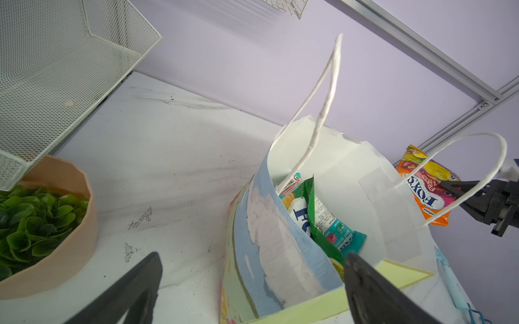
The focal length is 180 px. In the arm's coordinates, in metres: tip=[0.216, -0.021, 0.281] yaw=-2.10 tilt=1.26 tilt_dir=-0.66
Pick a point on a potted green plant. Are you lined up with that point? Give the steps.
Potted green plant: pixel (42, 224)
Where the gripper would land if it went straight down: (185, 317)
Error right in the image ≈ -0.177 m
Error up in the image ≈ 0.057 m
Image right, in the arm's axes = (cos(yaw), sin(yaw)) = (cos(-2.10), sin(-2.10)) = (-0.505, -0.863)
Image up, in the arm's axes = (-sin(yaw), cos(yaw)) = (0.863, -0.505)
Move = error right × image right + error up × image up = -0.177 × (-0.505, -0.863) + 0.057 × (0.863, -0.505) = (0.139, 0.124) m
Goal = tip + move = (0.216, -0.021) + (0.139, 0.124) = (0.355, 0.103) m
Distance to move = √(0.139² + 0.124²) = 0.186 m
Lined up (within 0.02 m)? 0.186 ≥ 0.02, so no
